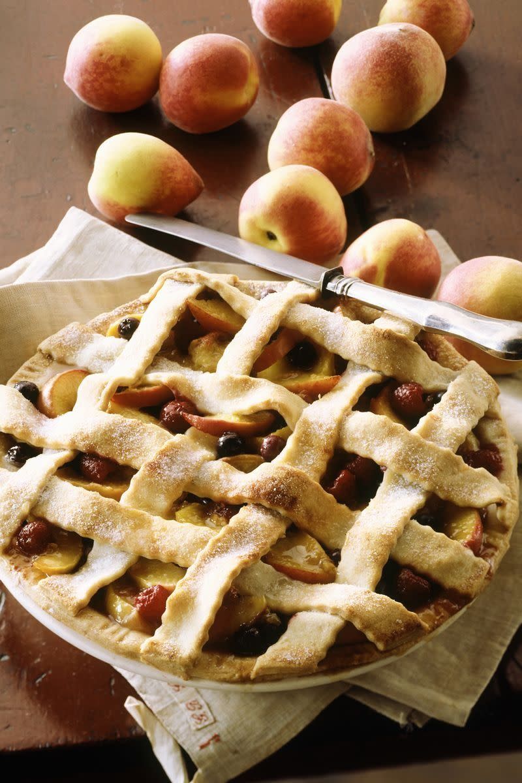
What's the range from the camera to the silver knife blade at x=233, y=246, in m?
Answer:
~0.759 meters
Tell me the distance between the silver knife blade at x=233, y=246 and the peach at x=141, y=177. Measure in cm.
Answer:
~7.8 centimeters
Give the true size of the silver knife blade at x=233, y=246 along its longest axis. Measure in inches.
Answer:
~4.8 inches
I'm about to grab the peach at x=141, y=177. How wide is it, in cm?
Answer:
~6.8 centimeters
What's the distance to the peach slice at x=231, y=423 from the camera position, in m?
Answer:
~0.623 meters
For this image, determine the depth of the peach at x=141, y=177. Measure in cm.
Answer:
~78.4 centimeters
